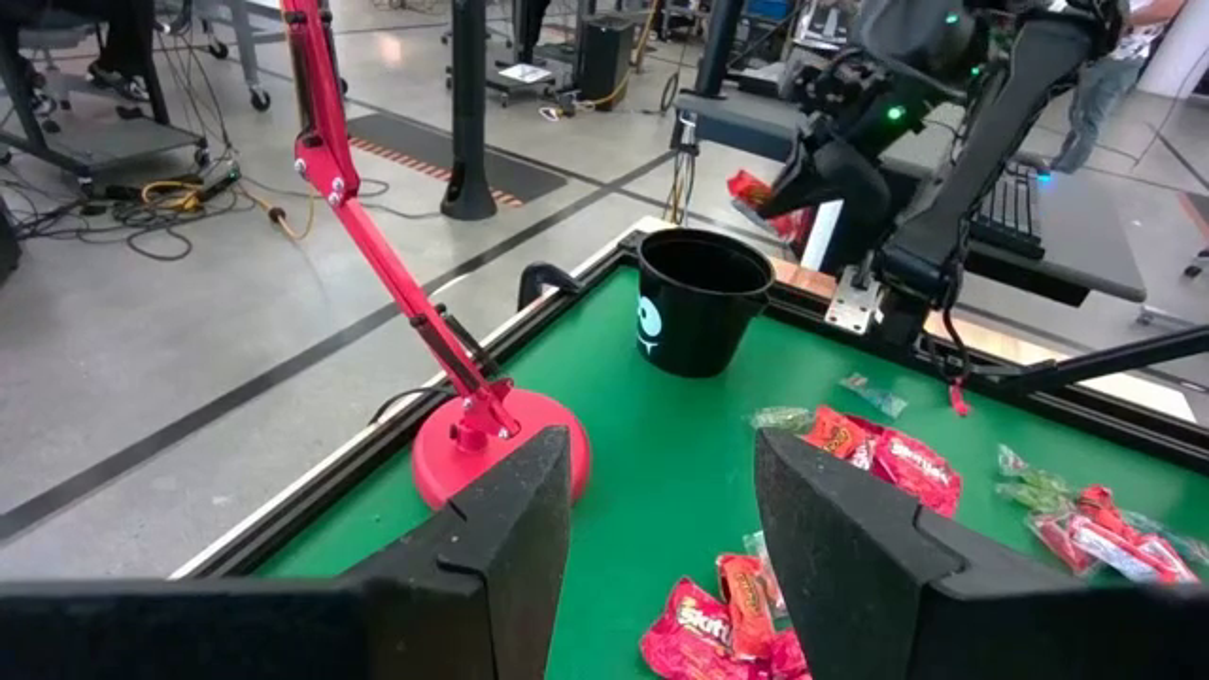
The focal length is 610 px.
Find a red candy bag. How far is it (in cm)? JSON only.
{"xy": [741, 569], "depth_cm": 45.1}
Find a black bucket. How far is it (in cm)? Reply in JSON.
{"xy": [677, 337], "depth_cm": 63.3}
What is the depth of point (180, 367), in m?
1.788
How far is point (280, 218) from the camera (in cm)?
255.3
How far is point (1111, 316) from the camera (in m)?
2.773
